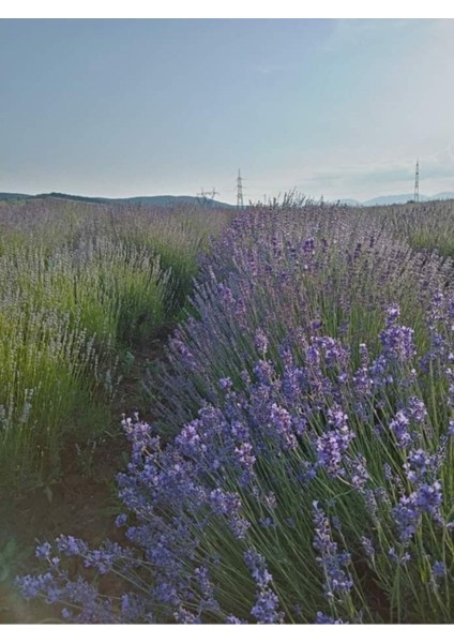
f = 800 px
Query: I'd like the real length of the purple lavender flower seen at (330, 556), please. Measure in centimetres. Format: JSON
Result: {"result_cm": 7.5}
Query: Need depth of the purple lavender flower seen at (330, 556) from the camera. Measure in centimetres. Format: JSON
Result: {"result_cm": 62.4}
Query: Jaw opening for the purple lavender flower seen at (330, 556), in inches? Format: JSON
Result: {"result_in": 1.0}
